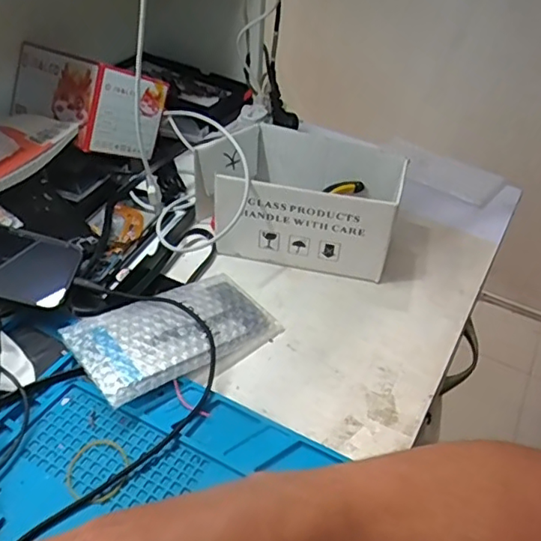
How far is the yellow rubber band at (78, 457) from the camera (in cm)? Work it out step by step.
Edges: (68, 464), (129, 464)
Real size: about 4.3 cm
Apparent size = 129 - 68 = 61 px
Focal length: about 560 px
Distance from the camera = focal length * real size / apparent size = 560 * 4.3 / 61 = 39.5 cm
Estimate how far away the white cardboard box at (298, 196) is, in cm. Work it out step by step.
Edges: (194, 179), (396, 216)
Real size: about 21.7 cm
Apparent size = sqrt((396 - 194)^2 + (216 - 179)^2) = 205 px
Distance from the camera = focal length * real size / apparent size = 560 * 21.7 / 205 = 59.3 cm
